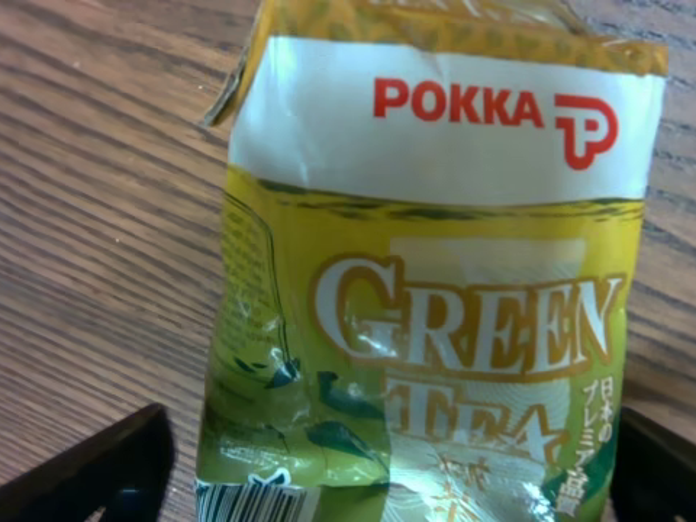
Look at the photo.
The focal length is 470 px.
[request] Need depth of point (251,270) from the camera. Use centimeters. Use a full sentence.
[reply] Seen from the camera, point (251,270) lies at a depth of 7.0 cm.
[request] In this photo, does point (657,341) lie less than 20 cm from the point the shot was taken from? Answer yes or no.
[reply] Yes
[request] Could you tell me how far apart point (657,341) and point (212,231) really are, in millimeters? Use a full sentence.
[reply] The actual distance between point (657,341) and point (212,231) is close to 108 mm.
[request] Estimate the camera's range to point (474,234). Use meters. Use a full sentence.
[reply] From where the picture was taken, point (474,234) is about 0.061 m away.
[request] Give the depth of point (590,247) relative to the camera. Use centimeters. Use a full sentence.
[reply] The distance from the camera to point (590,247) is 6.2 cm.
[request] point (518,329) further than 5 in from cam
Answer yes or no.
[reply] No
